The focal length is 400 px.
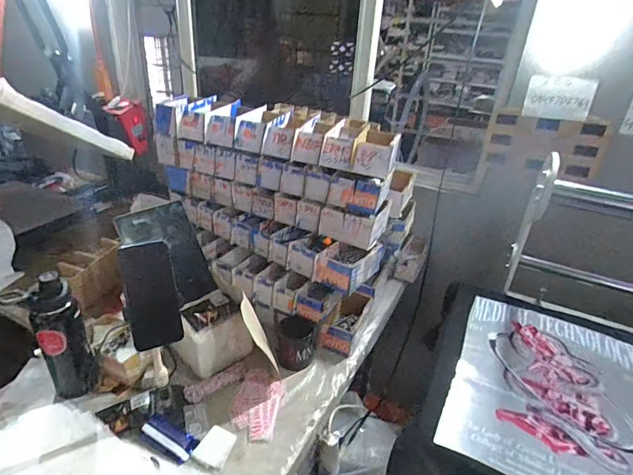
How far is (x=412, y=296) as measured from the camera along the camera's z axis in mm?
1435

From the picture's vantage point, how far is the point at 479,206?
1.344m

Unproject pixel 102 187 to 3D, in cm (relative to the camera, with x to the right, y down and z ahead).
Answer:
(-95.3, -22.4, 177.1)

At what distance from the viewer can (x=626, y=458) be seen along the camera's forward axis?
25.78 inches

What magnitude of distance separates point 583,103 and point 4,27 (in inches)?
100.02

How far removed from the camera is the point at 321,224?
3.335 ft

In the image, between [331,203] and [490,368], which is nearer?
[490,368]

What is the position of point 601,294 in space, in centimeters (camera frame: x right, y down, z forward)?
(77.6, 15.6, 108.4)

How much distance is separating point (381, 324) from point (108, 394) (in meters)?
0.711

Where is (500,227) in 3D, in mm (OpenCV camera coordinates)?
(599, -32, 1294)

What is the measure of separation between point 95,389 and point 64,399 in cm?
6.0

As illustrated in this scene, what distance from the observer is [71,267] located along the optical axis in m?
1.131

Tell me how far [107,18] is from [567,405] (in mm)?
2074

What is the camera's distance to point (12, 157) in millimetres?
2051

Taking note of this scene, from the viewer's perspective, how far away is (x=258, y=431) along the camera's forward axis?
0.803m

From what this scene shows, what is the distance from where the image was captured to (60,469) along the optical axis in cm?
71.5

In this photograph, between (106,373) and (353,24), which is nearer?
(106,373)

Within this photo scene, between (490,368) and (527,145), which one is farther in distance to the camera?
(527,145)

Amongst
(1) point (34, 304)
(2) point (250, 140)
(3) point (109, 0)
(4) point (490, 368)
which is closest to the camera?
(1) point (34, 304)

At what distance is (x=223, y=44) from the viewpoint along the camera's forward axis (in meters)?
2.013

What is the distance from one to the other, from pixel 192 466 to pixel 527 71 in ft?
4.029

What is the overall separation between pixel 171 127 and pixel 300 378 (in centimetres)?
74.0

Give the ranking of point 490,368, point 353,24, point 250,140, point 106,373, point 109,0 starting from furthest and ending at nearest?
point 109,0, point 353,24, point 250,140, point 106,373, point 490,368
